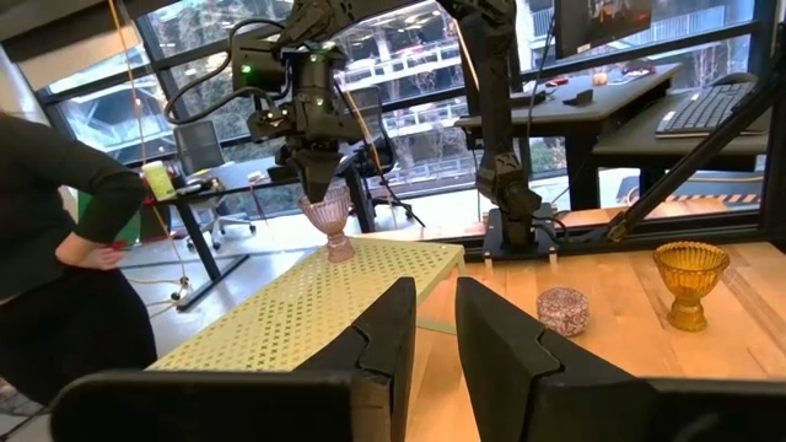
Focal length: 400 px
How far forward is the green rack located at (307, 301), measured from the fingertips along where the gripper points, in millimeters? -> approx. 307 millimeters
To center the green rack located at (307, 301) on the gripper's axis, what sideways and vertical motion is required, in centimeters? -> left by 11.5 centimeters and down by 18.6 centimeters
